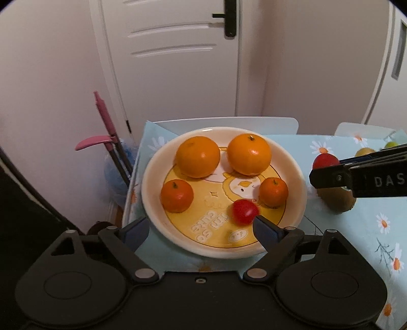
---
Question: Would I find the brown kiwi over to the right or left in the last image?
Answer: right

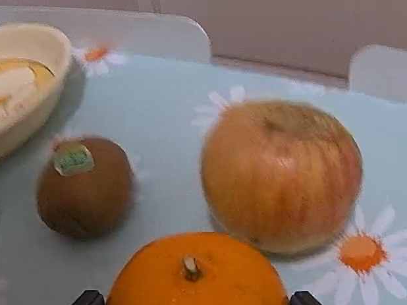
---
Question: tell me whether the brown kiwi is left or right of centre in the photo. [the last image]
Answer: left

